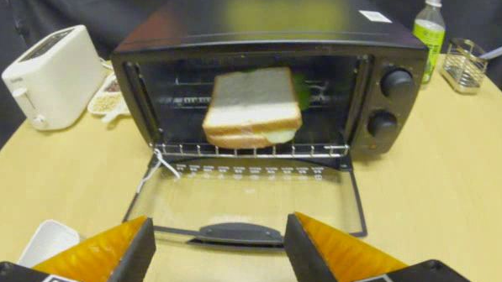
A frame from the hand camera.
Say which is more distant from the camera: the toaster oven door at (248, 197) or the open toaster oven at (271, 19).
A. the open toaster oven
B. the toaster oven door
B

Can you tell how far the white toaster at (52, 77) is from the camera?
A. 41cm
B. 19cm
A

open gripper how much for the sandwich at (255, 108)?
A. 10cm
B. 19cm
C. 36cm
A

